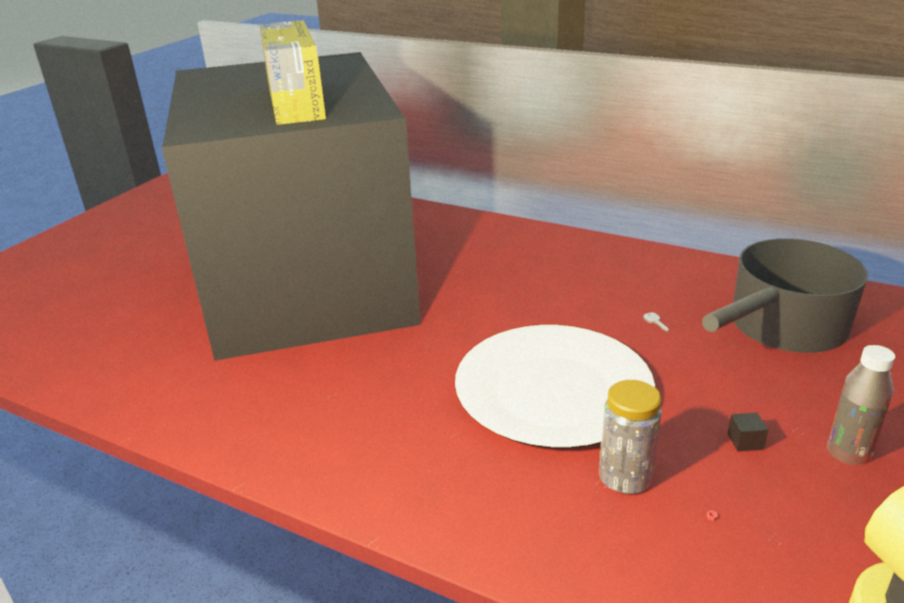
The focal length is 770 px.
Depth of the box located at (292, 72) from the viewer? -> About 97.9 cm
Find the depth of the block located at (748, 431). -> About 90.0 cm
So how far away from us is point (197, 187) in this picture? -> About 98.5 cm
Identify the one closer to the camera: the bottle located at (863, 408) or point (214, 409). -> The bottle located at (863, 408)
